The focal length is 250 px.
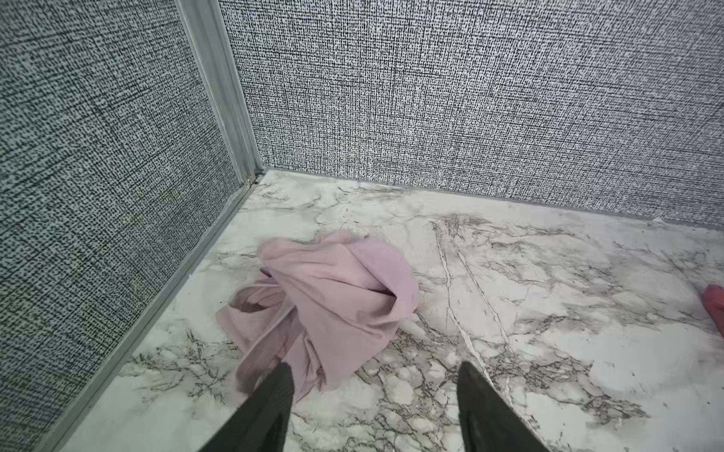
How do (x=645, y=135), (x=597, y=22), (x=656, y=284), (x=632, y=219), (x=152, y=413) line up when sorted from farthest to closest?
(x=632, y=219)
(x=645, y=135)
(x=656, y=284)
(x=597, y=22)
(x=152, y=413)

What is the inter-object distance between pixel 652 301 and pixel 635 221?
0.602 ft

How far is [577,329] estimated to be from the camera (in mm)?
319

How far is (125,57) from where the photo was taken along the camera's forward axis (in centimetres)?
29.5

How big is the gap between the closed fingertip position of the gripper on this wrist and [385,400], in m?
0.20

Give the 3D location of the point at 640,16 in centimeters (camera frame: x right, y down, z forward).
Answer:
(35.0, -26.6, 33.2)

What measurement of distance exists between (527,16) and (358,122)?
0.921ft

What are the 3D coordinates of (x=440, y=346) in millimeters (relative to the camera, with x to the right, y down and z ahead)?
(80, 125, 296)

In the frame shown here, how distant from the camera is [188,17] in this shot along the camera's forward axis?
365 mm

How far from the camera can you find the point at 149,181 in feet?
1.12

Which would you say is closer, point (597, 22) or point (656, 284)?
point (597, 22)

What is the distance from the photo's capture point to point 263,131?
0.50m

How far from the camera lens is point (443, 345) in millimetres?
297

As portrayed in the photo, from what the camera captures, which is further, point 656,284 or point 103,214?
point 656,284

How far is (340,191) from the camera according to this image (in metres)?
0.47

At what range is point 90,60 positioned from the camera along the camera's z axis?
0.27 meters

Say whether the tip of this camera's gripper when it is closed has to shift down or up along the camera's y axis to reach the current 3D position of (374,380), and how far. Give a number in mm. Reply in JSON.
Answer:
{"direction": "down", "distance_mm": 97}

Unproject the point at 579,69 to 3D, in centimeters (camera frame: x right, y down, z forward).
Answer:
(30.8, -22.7, 37.7)

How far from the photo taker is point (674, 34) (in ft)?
1.11

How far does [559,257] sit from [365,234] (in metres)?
0.31

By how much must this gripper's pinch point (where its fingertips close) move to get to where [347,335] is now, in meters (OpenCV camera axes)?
(-0.025, 0.047, 0.160)

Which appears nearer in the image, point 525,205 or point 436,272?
point 436,272

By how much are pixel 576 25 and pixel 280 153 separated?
51.6cm

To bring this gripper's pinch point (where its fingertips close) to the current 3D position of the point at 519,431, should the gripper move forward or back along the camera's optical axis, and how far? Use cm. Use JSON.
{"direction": "back", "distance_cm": 3.0}

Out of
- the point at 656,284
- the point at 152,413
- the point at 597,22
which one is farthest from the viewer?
the point at 656,284

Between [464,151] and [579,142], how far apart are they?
191 millimetres

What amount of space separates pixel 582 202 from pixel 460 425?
606 mm
